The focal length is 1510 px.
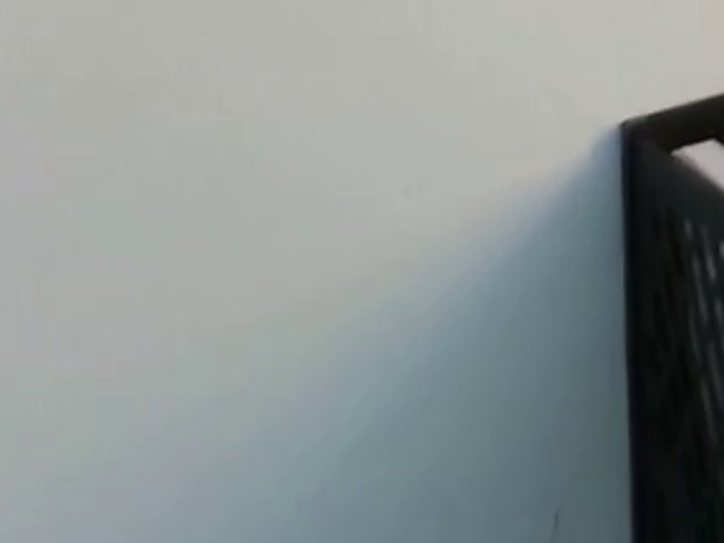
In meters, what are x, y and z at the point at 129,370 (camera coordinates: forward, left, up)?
(0.591, 0.091, -0.039)

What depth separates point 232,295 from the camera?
1.959 feet

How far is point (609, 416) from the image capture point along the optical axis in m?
0.698

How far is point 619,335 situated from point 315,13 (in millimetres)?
213

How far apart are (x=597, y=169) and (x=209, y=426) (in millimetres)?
193

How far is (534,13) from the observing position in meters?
0.605

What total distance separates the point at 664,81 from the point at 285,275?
177mm

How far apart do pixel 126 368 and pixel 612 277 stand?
21.8 cm

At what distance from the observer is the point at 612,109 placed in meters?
0.636

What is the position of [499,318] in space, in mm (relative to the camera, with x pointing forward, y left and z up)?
(653, -59, -20)

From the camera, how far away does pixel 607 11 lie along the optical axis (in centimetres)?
61.8

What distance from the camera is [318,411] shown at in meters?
0.633

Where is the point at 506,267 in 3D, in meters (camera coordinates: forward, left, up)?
(0.644, -0.061, 0.001)

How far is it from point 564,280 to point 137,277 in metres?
0.191

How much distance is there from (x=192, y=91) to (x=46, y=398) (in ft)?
0.429

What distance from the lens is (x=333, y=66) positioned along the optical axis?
1.899ft

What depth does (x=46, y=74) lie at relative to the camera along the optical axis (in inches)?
21.07

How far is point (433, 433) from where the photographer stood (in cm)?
66.2
